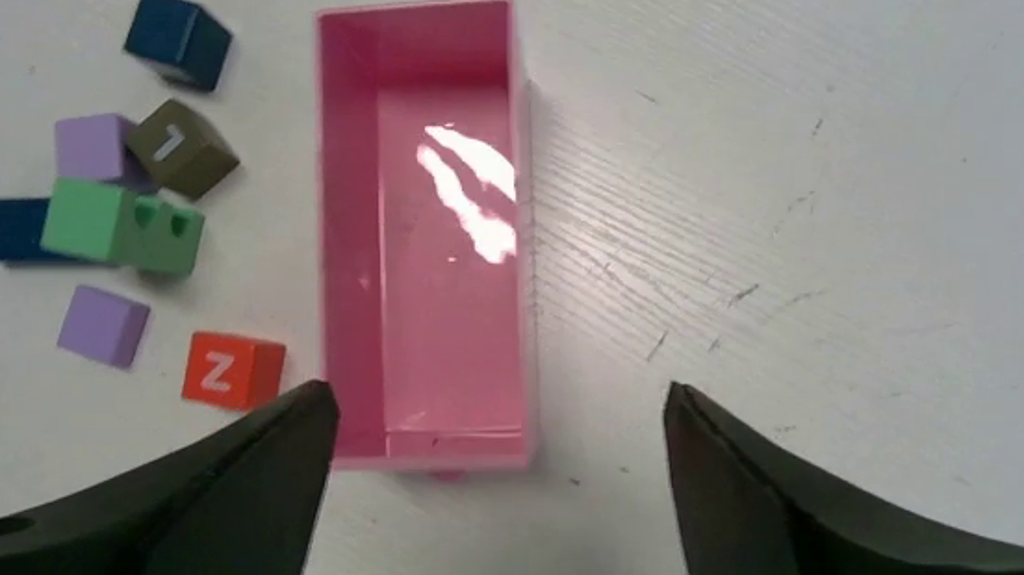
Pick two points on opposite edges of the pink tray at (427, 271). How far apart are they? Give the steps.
True span ≈ 7.6 cm
Edges: (323, 238), (527, 233)
Apparent span = √((527 − 323)² + (238 − 233)²) = 204 px
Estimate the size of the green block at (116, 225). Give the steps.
True span ≈ 6.2 cm
Edges: (49, 211), (198, 243)
Apparent span = √((198 − 49)² + (243 − 211)²) = 152 px
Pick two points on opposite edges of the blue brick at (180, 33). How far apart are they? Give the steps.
True span ≈ 3.6 cm
Edges: (166, 78), (191, 2)
Apparent span = √((191 − 166)² + (78 − 2)²) = 80 px
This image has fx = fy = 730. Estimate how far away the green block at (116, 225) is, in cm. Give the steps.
Distance = focal length × true span / apparent span = 730 × 6.2 / 152 = 29.8 cm
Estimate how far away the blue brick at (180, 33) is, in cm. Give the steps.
Distance = focal length × true span / apparent span = 730 × 3.6 / 80 = 32.9 cm
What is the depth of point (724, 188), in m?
0.319
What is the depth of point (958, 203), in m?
0.310
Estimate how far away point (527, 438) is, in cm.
26.3
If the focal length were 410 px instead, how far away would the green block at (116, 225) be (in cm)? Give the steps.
Distance = focal length × true span / apparent span = 410 × 6.2 / 152 = 16.7 cm
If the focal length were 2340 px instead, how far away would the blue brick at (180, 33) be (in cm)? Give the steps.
Distance = focal length × true span / apparent span = 2340 × 3.6 / 80 = 105.3 cm
